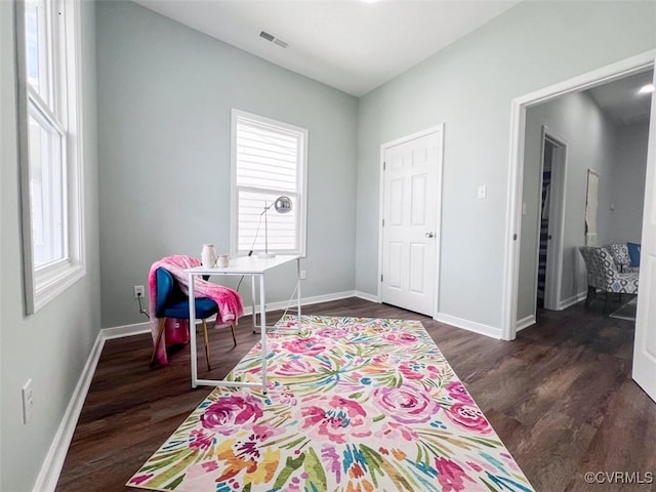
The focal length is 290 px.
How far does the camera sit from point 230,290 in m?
1.97

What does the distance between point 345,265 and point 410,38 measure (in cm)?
277

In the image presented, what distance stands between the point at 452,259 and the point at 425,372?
1.44m

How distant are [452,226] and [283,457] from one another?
2594 millimetres

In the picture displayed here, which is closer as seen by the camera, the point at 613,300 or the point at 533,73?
the point at 533,73

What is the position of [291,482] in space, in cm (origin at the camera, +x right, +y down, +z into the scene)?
(-14, 90, 109)

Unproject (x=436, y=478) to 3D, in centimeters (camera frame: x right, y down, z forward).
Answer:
(42, 91, 112)

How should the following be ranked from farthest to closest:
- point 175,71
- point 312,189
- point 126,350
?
point 312,189 → point 175,71 → point 126,350

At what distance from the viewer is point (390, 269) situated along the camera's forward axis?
12.3 ft

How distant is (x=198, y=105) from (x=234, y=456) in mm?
2949

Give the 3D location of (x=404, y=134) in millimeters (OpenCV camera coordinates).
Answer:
(934, -1361, 3492)

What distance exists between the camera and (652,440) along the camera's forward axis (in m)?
1.33

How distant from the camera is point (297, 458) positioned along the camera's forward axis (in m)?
1.20

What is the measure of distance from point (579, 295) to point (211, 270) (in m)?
4.97

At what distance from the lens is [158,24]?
2594 mm

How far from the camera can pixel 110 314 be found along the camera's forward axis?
2.49 metres

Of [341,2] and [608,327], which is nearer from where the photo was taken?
[341,2]

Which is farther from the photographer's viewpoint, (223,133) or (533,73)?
(223,133)

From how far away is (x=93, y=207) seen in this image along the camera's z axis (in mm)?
2180

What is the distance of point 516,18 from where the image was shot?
2457 millimetres

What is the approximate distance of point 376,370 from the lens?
6.50 ft

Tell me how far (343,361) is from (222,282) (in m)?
1.64

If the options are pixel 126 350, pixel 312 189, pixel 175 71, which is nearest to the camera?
pixel 126 350
